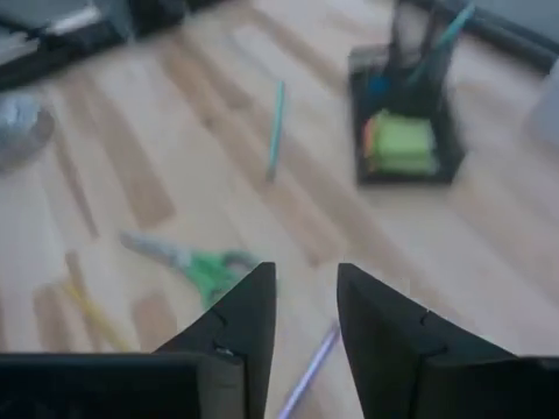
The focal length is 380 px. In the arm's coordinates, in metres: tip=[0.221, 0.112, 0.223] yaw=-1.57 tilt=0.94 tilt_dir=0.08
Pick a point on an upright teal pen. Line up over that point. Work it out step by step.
Upright teal pen: at (452, 34)
Going straight down, the gripper lands at: (317, 392)
Offset right in the picture ≈ 0.162 m
Offset up in the picture ≈ 0.322 m
Picture right, in the arm's axes = (cos(yaw), sin(yaw)) = (cos(-1.57), sin(-1.57)) = (0.001, -1.000)
Picture up, in the arm's axes = (-sin(yaw), cos(yaw)) = (1.000, 0.001)
Move = offset right × picture right + offset up × picture up = 0.162 × (0.001, -1.000) + 0.322 × (1.000, 0.001) = (0.322, -0.162) m
Target = tip + move = (0.221, 0.112) + (0.322, -0.162) = (0.543, -0.050) m
Distance to move = √(0.322² + (-0.162)²) = 0.360 m
Lined up before the move (within 0.02 m)? 0.360 ≥ 0.02, so no
